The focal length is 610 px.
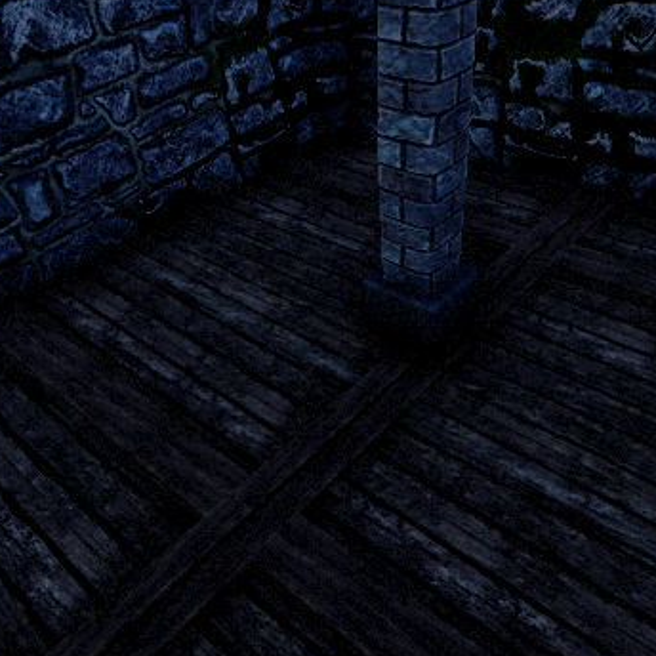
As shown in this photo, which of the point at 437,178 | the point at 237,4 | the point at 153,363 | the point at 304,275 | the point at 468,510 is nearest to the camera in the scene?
the point at 468,510

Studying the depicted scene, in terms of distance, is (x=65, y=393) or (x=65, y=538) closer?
(x=65, y=538)

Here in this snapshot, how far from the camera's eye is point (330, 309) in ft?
13.8

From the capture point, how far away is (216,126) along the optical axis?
544 cm

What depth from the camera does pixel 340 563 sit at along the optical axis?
8.93 ft

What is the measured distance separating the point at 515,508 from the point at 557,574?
362mm

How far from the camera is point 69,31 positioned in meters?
4.23

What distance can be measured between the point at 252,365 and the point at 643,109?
3.58m

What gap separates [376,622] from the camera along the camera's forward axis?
2504 mm

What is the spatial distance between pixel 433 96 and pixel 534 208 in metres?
2.50

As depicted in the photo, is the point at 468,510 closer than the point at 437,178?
Yes

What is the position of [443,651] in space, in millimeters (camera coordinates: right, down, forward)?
(462, 1291, 2393)

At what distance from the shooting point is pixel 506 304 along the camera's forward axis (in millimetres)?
4087

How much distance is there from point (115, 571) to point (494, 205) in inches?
158

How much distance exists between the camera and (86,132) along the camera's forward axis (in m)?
4.58

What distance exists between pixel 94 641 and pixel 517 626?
69.1 inches

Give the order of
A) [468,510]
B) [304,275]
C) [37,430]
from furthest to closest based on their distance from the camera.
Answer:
[304,275], [37,430], [468,510]

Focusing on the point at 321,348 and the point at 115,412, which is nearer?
the point at 115,412

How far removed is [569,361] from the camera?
366 centimetres

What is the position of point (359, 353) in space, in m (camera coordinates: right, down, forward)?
(0.20, 0.17, 3.84)

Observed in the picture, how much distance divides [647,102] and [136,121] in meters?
3.94

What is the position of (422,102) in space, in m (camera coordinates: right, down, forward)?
(0.46, -1.08, 2.94)

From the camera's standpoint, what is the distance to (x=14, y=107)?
4.14 m
